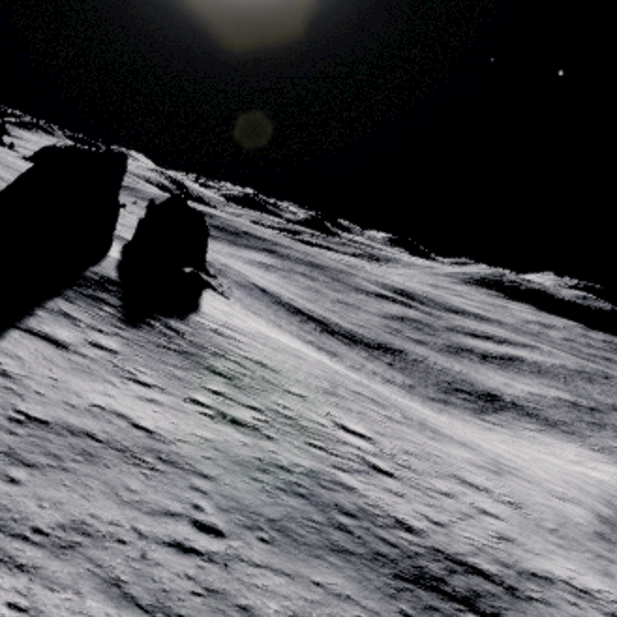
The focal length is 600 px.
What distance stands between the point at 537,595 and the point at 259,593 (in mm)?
8564

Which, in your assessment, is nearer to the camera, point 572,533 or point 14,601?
point 14,601

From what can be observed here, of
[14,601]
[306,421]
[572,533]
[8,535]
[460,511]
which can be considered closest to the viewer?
[14,601]

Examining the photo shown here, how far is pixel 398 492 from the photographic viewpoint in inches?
782

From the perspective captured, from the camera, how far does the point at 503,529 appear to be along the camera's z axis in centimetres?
2095

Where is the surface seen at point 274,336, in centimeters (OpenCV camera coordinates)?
(-254, 166, 4233)

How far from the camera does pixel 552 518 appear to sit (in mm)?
24784

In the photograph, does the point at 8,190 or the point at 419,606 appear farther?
the point at 8,190

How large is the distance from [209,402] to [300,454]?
134 inches

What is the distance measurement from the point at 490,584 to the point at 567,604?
235 centimetres

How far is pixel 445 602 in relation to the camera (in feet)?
49.3

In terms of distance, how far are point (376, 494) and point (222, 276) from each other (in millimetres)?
51384

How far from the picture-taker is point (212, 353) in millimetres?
26041

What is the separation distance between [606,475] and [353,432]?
4458 cm

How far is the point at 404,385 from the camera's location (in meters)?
70.1

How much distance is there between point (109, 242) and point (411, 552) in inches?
1045

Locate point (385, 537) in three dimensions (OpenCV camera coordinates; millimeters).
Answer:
(1785, 5502, 16646)

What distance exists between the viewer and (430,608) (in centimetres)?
1451

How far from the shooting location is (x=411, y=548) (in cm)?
1673

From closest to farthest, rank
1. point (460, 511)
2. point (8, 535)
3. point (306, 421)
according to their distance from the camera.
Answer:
point (8, 535), point (460, 511), point (306, 421)

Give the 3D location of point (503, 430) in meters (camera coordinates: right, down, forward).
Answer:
(19.37, 11.62, 66.90)

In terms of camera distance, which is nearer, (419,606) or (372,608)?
(372,608)

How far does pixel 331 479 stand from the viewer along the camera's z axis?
60.6 feet
